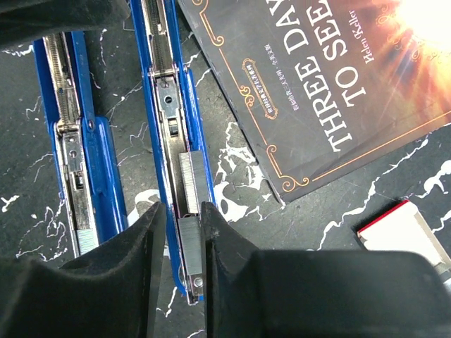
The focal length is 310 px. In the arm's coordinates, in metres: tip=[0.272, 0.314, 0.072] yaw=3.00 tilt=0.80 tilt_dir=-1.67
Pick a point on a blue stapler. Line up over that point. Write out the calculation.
Blue stapler: pixel (77, 129)
Where the gripper would land: (185, 199)
Gap right in the image ≈ -0.062 m
Gap up in the image ≈ 0.041 m
Image right, in the arm's axes = (cos(yaw), sin(yaw)) = (cos(3.00), sin(3.00)) = (-0.990, 0.141)
Image up, in the arm's axes = (-sin(yaw), cos(yaw)) = (-0.141, -0.990)
Move = gap right × image right + gap up × image up = -0.062 × (-0.990, 0.141) + 0.041 × (-0.141, -0.990) = (0.056, -0.049) m
Goal = tip + move = (0.272, 0.314) + (0.056, -0.049) = (0.328, 0.265) m
Distance to move = √(0.056² + (-0.049)²) = 0.074 m
Lined up to begin with (within 0.02 m)? 0.074 ≥ 0.02, so no
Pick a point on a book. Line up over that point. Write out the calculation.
Book: pixel (347, 75)
Where the gripper would land: (185, 199)
Gap right in the image ≈ 0.097 m
Gap up in the image ≈ 0.073 m
Image right, in the arm's axes = (cos(yaw), sin(yaw)) = (cos(3.00), sin(3.00)) = (-0.990, 0.141)
Image up, in the arm's axes = (-sin(yaw), cos(yaw)) = (-0.141, -0.990)
Move = gap right × image right + gap up × image up = 0.097 × (-0.990, 0.141) + 0.073 × (-0.141, -0.990) = (-0.106, -0.059) m
Goal = tip + move = (0.272, 0.314) + (-0.106, -0.059) = (0.166, 0.255) m
Distance to move = √((-0.106)² + (-0.059)²) = 0.121 m
Lined up to begin with (within 0.02 m)? 0.121 ≥ 0.02, so no
